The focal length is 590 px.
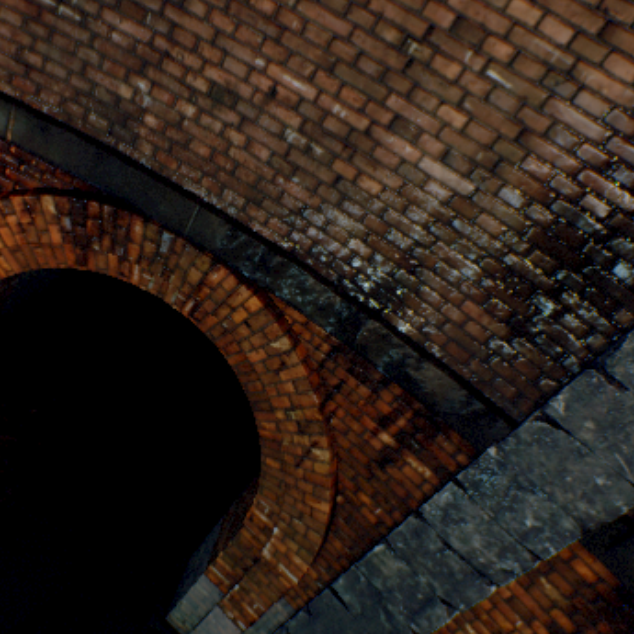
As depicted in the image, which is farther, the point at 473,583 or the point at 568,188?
the point at 473,583

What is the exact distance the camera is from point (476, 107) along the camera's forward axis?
3.40 m

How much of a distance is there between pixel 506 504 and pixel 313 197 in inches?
88.2

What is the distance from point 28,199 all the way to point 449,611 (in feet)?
13.6

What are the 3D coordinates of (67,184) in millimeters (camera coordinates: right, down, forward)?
(-1825, -962, 4052)

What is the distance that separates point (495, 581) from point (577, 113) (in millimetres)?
2811

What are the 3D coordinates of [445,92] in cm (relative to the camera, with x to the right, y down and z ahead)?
(65, -120, 341)

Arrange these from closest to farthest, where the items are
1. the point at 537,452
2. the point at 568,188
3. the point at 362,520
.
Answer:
the point at 568,188, the point at 537,452, the point at 362,520

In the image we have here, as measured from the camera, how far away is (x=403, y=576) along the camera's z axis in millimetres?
4332

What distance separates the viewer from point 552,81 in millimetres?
3262

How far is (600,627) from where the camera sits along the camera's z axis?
388 cm

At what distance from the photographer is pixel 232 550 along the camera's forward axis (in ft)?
17.9

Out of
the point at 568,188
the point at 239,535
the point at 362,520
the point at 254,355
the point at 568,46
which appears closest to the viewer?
the point at 568,46

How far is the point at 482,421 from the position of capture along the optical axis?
3.86 m

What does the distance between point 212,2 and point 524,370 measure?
9.26 ft

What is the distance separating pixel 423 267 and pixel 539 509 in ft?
5.22

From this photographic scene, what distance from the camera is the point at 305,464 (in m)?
4.51

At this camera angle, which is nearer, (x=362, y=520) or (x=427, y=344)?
(x=427, y=344)

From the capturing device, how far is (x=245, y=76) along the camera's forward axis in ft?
11.8

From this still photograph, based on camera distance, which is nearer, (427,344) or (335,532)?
(427,344)

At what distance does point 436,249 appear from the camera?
3749 millimetres

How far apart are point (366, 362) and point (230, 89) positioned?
1998mm

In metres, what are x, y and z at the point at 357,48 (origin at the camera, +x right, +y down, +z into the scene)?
(0.19, -1.48, 3.42)
